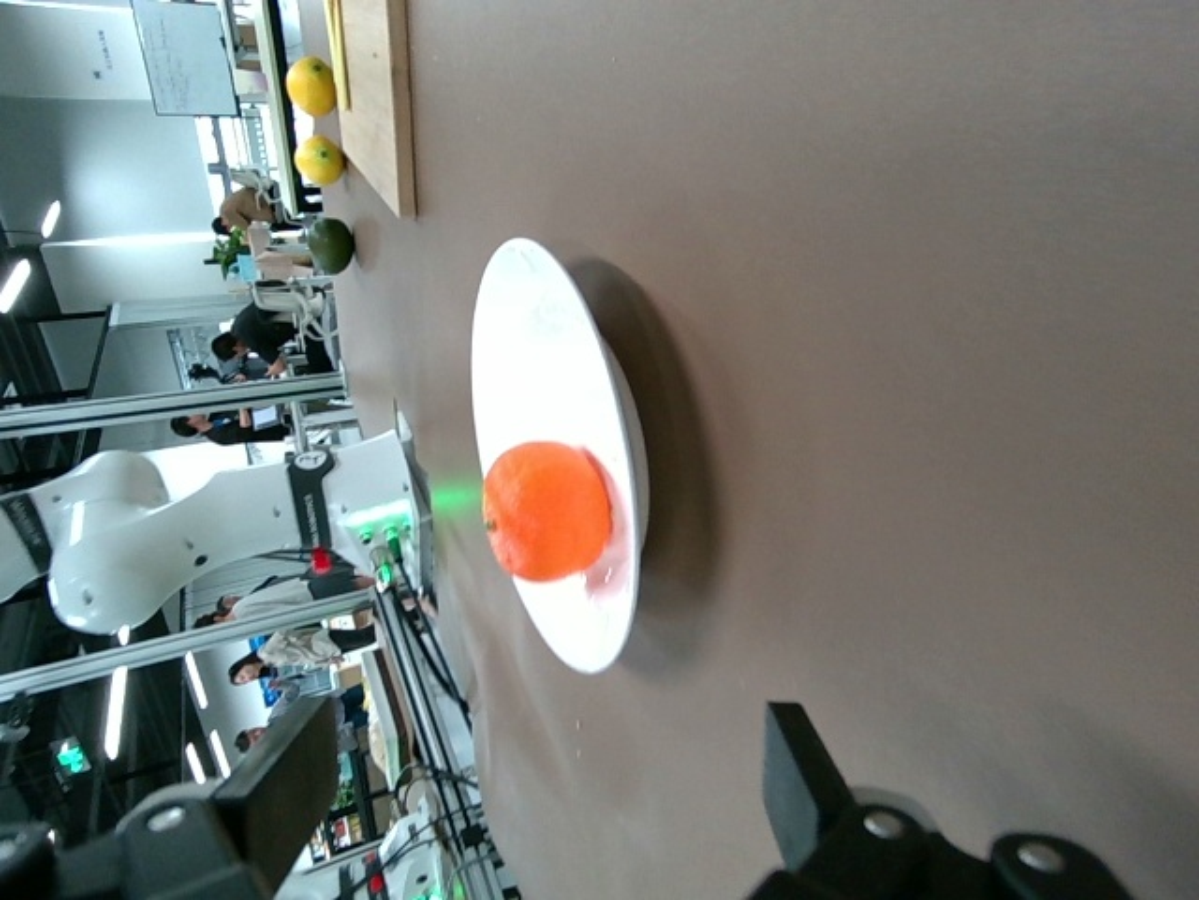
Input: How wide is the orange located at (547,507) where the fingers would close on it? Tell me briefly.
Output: Roughly 0.063 m.
